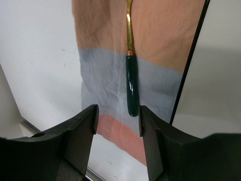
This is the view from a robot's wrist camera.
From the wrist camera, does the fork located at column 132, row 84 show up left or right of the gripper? The answer is right.
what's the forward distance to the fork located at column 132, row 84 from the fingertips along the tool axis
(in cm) It's 2.9 cm.
